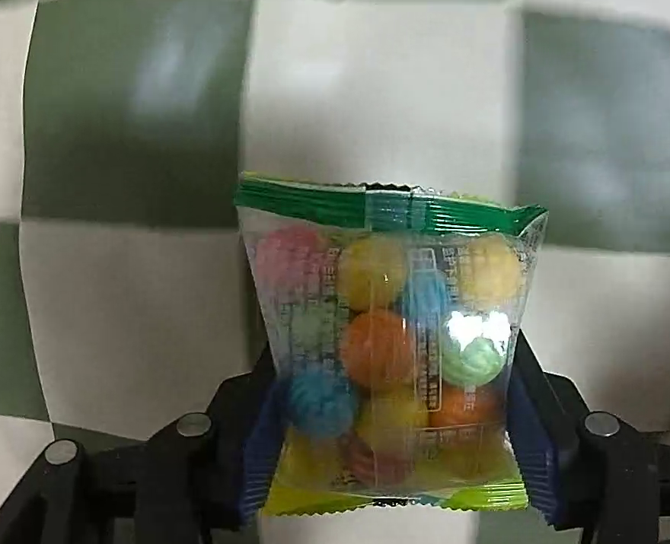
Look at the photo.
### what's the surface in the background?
A green and white checkered cloth

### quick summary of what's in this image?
A black gripper is holding a clear packet of colorful round candies above a green and white checkered surface.

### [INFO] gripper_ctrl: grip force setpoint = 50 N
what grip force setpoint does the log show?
The log shows a grip force setpoint of 50 N.

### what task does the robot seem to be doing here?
Picking up a small packet

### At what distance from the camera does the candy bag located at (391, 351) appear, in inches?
3.6 inches, roughly.

